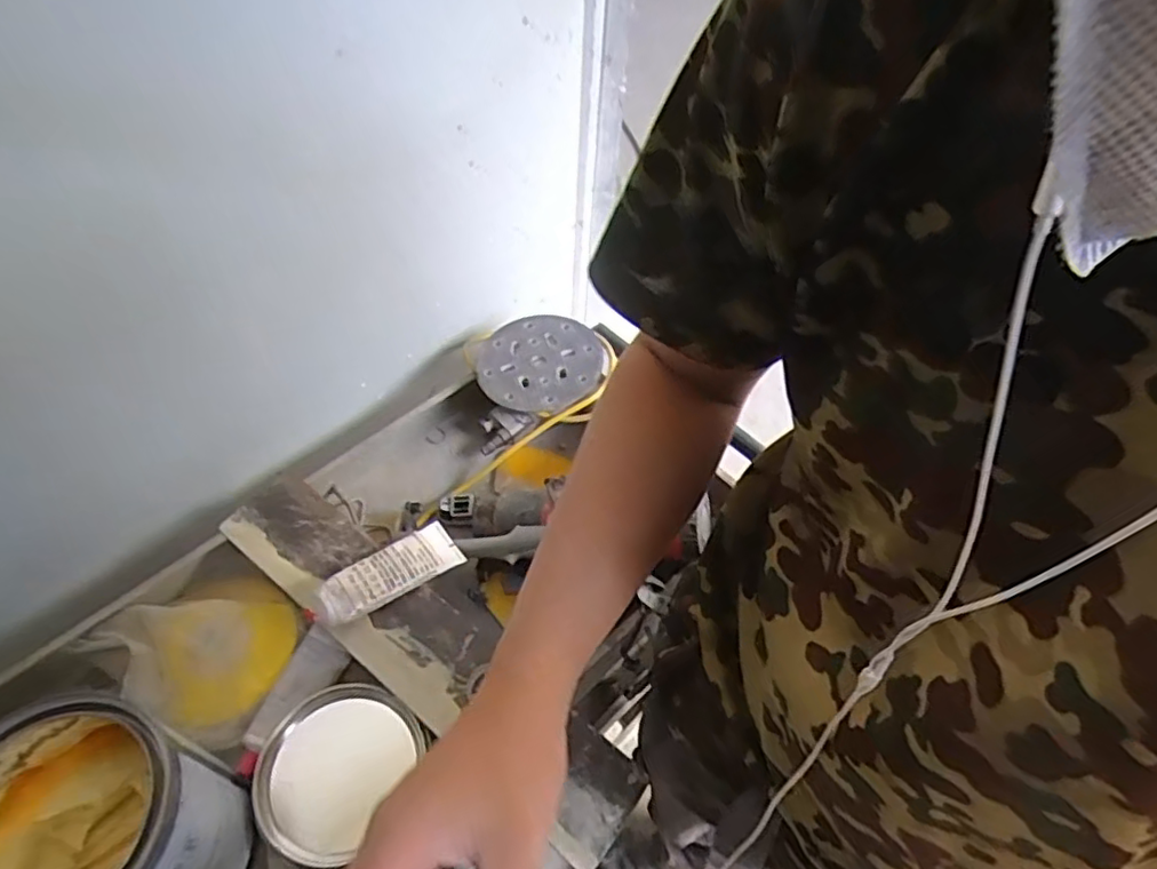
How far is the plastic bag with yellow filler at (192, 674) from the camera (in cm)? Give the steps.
Endpoints: (85, 639), (241, 738)
True size ≈ 17.7 cm
Size in the image = √((241 - 85)² + (738 - 639)²) = 185 px
Focal length ≈ 700 px
Distance = focal length × true size / size in the image = 700 × 17.7 / 185 = 67.0 cm
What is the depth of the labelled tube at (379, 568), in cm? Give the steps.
Endpoints: (313, 613), (452, 539)
True size ≈ 14.9 cm
Size in the image = √((452 - 313)² + (613 - 539)²) = 157 px
Distance = focal length × true size / size in the image = 700 × 14.9 / 157 = 66.4 cm
